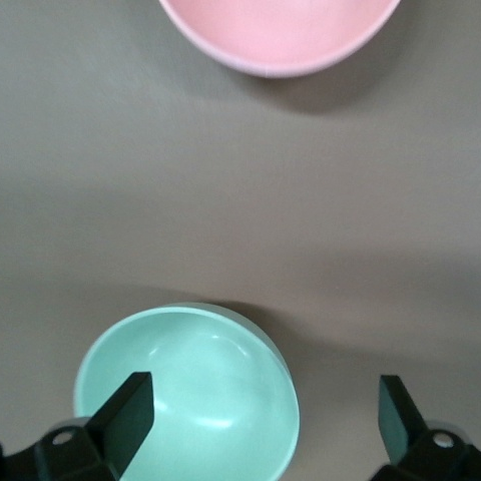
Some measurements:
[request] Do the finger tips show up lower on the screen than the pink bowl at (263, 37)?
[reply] Yes.
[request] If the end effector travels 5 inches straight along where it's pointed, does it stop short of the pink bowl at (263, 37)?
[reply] No.
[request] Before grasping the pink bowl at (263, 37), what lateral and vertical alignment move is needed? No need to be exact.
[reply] Left 0 inches / up 7 inches.
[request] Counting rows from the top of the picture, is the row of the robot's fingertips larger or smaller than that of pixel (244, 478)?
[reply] Smaller.
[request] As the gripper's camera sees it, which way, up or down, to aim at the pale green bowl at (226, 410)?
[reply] Down.
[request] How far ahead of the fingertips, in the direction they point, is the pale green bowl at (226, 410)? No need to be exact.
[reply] 4 inches.
